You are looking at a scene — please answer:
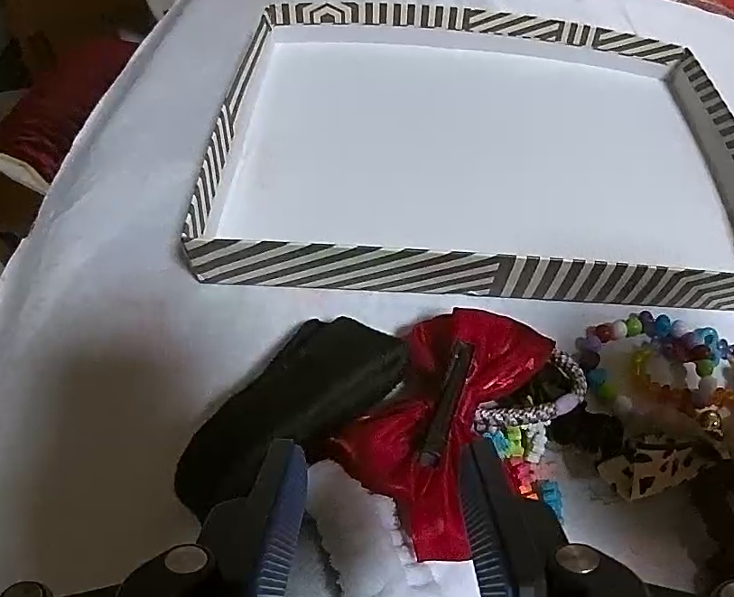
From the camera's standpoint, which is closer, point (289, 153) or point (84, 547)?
point (84, 547)

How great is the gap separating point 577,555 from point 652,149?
0.340 m

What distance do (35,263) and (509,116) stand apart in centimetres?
31.4

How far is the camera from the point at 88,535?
20.8 centimetres

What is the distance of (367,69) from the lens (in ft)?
1.213

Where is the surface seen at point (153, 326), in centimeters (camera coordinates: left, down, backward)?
(10.7, 1.4, -26.3)

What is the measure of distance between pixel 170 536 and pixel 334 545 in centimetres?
8.5

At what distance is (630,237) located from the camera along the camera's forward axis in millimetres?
293

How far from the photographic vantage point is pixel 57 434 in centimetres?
23.2

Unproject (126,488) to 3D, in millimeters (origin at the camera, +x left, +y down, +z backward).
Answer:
(107, 83, -220)

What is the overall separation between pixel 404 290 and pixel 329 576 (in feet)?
0.467

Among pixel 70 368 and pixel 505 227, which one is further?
pixel 505 227

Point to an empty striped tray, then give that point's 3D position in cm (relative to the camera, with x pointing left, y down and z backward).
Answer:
(475,275), at (-5.0, -1.1, -25.5)

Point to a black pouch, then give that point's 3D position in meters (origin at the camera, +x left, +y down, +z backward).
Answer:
[294,402], at (0.027, 0.039, -0.204)

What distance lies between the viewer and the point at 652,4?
1.541ft

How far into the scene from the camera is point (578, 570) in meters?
0.070

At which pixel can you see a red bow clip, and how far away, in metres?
[448,420], 0.204 metres

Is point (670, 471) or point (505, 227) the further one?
point (505, 227)

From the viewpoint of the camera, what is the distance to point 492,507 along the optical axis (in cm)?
9.0

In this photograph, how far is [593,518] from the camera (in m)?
0.213
